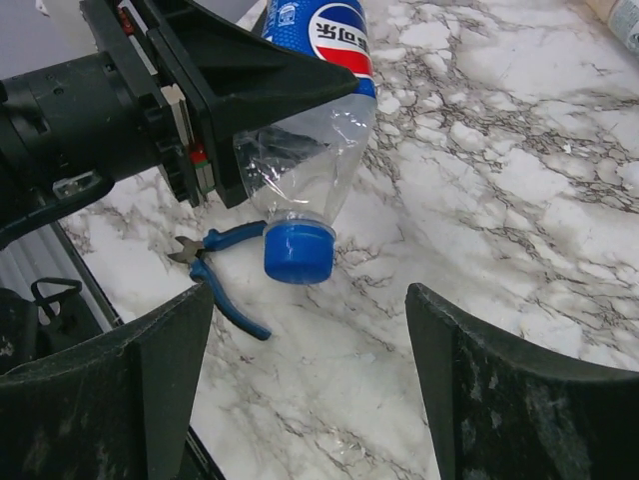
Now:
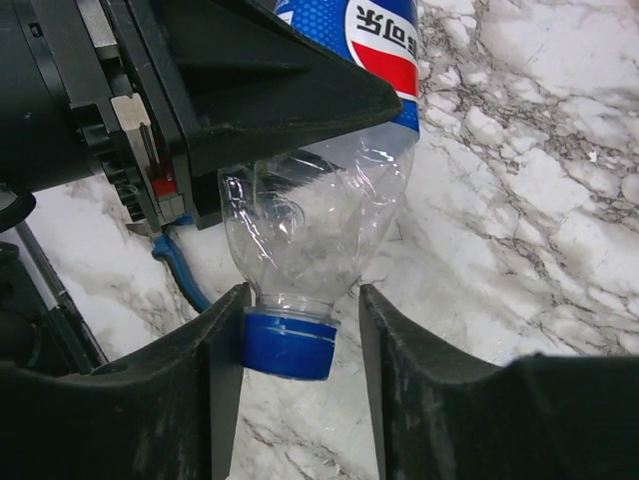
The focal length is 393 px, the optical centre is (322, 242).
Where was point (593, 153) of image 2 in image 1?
[567, 146]
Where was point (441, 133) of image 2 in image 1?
[430, 147]
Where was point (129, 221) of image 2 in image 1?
[170, 252]
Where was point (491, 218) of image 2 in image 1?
[482, 212]
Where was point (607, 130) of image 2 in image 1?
[577, 125]
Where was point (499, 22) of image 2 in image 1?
[471, 51]
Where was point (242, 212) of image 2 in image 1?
moved
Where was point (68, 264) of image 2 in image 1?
[121, 295]
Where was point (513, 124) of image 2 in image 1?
[493, 131]
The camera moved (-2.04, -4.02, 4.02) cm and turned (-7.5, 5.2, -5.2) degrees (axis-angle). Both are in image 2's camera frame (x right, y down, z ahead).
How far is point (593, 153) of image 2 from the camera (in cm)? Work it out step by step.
Same point in image 1: (567, 146)
Lens distortion: small
Without the rotation = (567, 146) rotated by (7.5, -5.2, 5.2) degrees = (538, 117)
Parallax in x = 538 − 593 = -55 px
Pixels from centre = 538 − 322 = 216 px
Depth = (focal length × move right − pixels from centre × move ahead) / parallax = (393 × (-2.04) − 216 × 4.02) / (-55) = (-801.72 − 868.32) / (-55) = -1670.04 / (-55) = 30.4 cm
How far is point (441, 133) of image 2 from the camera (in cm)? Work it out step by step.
Same point in image 1: (430, 147)
Lens distortion: small
Without the rotation = (430, 147) rotated by (7.5, -5.2, 5.2) degrees = (407, 102)
Parallax in x = 407 − 441 = -34 px
Pixels from centre = 407 − 322 = 85 px
Depth = (focal length × move right − pixels from centre × move ahead) / parallax = (393 × (-2.04) − 85 × 4.02) / (-34) = (-801.72 − 341.7) / (-34) = -1143.42 / (-34) = 33.6 cm
